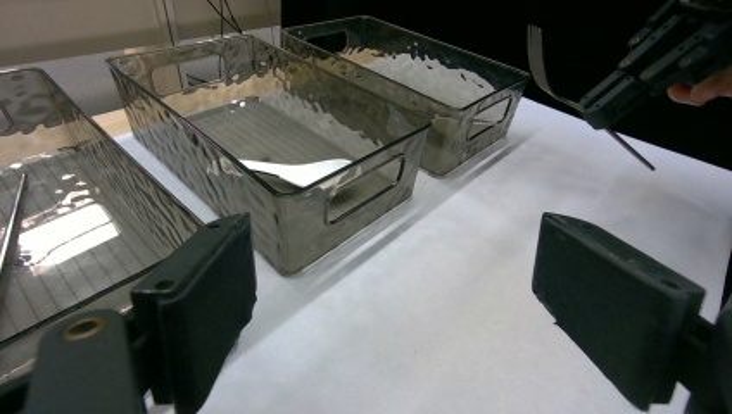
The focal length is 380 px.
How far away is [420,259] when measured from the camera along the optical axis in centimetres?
29.4

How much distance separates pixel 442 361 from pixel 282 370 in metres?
0.097

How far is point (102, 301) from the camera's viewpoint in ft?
0.513

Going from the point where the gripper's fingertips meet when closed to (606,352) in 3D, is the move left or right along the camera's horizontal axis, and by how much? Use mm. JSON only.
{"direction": "right", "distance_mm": 38}

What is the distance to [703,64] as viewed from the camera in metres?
0.251

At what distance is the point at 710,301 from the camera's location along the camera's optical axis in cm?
28.9

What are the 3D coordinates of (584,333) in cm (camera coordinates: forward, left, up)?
(7.8, -4.6, -2.7)

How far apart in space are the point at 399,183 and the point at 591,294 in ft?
0.799

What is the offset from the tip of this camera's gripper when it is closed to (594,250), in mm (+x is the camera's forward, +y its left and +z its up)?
(-39, -36, -1)

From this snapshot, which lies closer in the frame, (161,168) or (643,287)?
(643,287)

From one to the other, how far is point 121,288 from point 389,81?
11.45 inches

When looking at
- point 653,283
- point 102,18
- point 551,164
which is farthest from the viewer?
point 102,18

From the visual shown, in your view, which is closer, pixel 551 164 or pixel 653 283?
pixel 653 283

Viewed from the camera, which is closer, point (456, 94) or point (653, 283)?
point (653, 283)

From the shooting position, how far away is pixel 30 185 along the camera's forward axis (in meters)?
0.307

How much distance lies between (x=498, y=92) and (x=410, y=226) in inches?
6.60

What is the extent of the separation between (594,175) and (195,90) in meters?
0.451

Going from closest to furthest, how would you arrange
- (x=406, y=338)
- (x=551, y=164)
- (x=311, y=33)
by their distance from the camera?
(x=406, y=338)
(x=551, y=164)
(x=311, y=33)

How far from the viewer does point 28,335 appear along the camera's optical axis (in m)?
0.138

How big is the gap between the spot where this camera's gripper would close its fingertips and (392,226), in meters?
0.207

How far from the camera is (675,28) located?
0.917 ft

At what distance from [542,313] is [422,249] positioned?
0.098 m

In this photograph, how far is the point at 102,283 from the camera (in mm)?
244

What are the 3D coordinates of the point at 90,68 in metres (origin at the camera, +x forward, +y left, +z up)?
(1.297, 0.962, 0.487)

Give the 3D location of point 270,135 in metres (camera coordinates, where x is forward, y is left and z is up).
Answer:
(0.405, 0.104, 0.078)

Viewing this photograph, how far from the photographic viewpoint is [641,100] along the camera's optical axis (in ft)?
0.932

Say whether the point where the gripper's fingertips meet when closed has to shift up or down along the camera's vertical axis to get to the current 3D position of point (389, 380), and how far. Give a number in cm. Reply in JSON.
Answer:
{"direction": "down", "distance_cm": 9.4}
